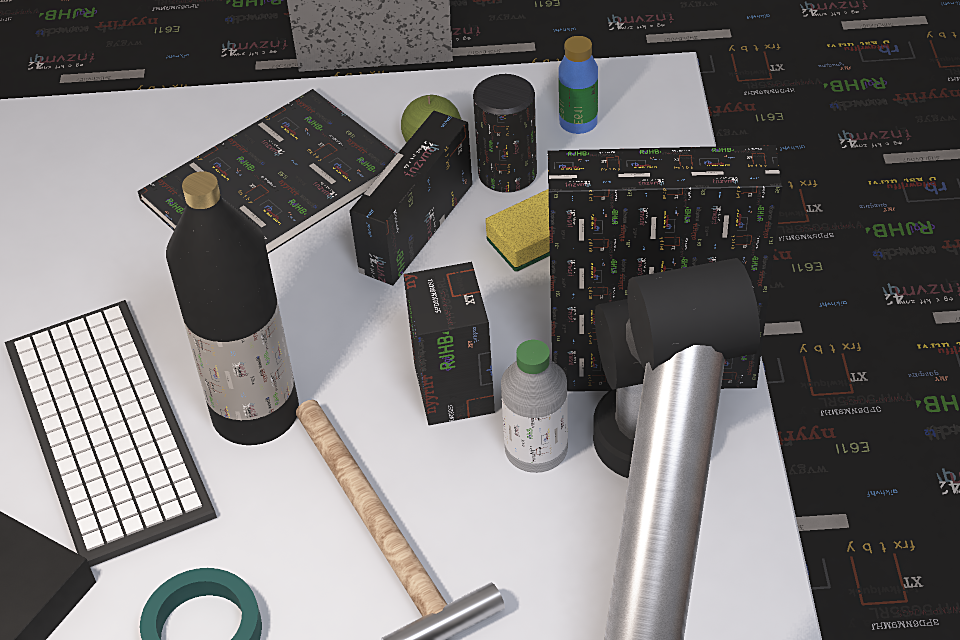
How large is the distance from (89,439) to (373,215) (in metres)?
0.359

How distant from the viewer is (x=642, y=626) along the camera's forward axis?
1221mm

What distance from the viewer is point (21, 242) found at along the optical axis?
1783 mm

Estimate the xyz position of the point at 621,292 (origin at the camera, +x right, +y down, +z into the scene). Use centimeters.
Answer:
(13.1, -2.5, 149.5)

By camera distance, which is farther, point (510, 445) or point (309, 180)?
point (309, 180)

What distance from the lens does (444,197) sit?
1.752 meters

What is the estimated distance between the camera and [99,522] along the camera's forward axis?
1.512m

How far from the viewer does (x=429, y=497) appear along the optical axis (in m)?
1.530

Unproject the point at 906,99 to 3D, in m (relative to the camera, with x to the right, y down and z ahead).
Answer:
(0.771, -0.399, 2.924)

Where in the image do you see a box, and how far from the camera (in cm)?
(450,342), 150.1 cm

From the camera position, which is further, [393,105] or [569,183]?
[393,105]

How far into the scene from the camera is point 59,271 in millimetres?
1751

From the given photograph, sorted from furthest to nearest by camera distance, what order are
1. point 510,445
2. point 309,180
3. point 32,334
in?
point 309,180 → point 32,334 → point 510,445

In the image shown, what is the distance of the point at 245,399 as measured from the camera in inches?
60.15

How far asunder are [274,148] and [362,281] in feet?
0.741

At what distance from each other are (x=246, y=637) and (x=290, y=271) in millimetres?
461

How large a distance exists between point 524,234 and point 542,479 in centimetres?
29.6

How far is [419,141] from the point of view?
1.721 m

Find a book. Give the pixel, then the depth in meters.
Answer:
[283,169], 1.819 meters
